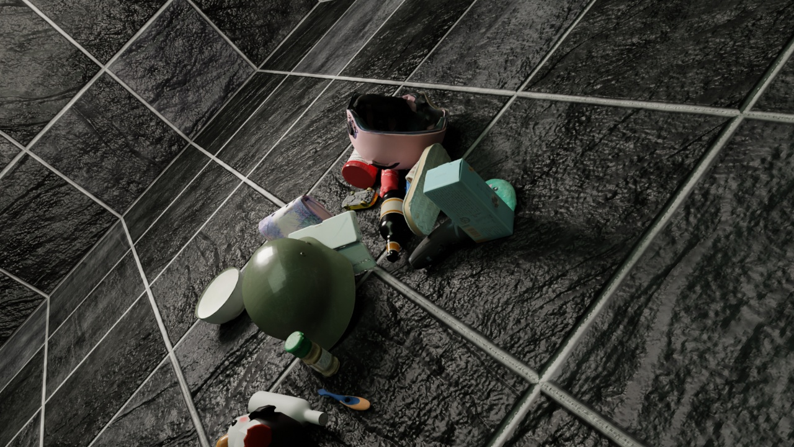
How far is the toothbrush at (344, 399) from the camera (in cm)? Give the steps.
Opposite edges: (318, 393), (370, 404)
Actual size across the line of sight: about 9.3 cm
Size in the image = sqrt((370 - 318)^2 + (404 - 393)^2) = 53 px
Focal length: about 570 px
Depth = focal length * actual size / size in the image = 570 * 9.3 / 53 = 100.0 cm
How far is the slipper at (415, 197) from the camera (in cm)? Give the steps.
Opposite edges: (435, 143), (416, 235)
Actual size across the line of sight: about 18.5 cm
Size in the image = sqrt((435 - 416)^2 + (235 - 143)^2) = 94 px
Depth = focal length * actual size / size in the image = 570 * 18.5 / 94 = 112.2 cm
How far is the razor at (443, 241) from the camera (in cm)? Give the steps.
Opposite edges: (408, 261), (462, 229)
Actual size across the line of sight: about 11.6 cm
Size in the image = sqrt((462 - 408)^2 + (261 - 229)^2) = 63 px
Depth = focal length * actual size / size in the image = 570 * 11.6 / 63 = 105.0 cm
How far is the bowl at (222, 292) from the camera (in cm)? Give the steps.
Opposite edges: (224, 270), (224, 323)
Actual size across the line of sight: about 13.5 cm
Size in the image = 323 - 270 = 53 px
Depth = focal length * actual size / size in the image = 570 * 13.5 / 53 = 145.2 cm
